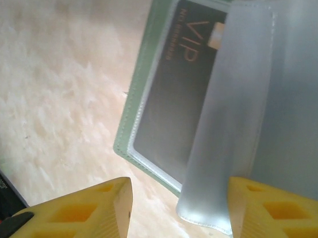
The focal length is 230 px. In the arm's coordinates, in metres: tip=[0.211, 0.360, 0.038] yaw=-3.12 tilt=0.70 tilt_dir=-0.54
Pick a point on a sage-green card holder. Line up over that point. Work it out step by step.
Sage-green card holder: pixel (138, 106)
Going straight down, the gripper lands at: (190, 180)
Gap right in the picture ~ -0.048 m
Gap up in the picture ~ 0.028 m
Picture right, in the arm's axes = (cos(yaw), sin(yaw)) = (cos(-3.12), sin(-3.12)) = (-1.000, -0.022)
Picture up, in the arm's axes = (-sin(yaw), cos(yaw)) = (0.022, -1.000)
Move = gap right * picture right + gap up * picture up = -0.048 * (-1.000, -0.022) + 0.028 * (0.022, -1.000) = (0.049, -0.027) m
Goal = tip + move = (0.211, 0.360) + (0.049, -0.027) = (0.260, 0.333) m
Length of the move = sqrt(0.049**2 + (-0.027)**2) = 0.056 m
Lined up before moving (within 0.02 m)? 0.056 >= 0.02, so no
